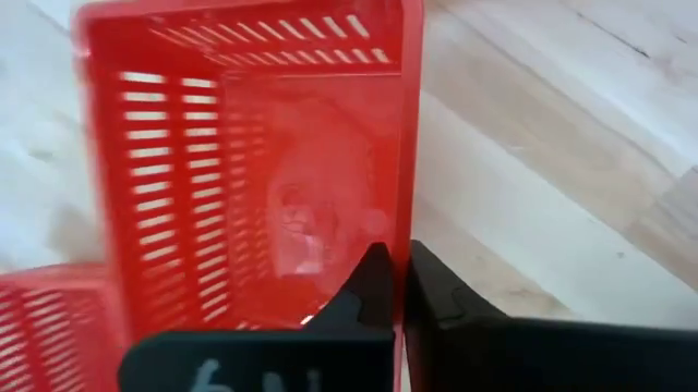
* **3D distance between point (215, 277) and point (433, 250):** 11.9 cm
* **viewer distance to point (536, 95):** 16.6 cm
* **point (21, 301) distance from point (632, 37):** 36.8 cm
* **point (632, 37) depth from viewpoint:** 15.5 cm
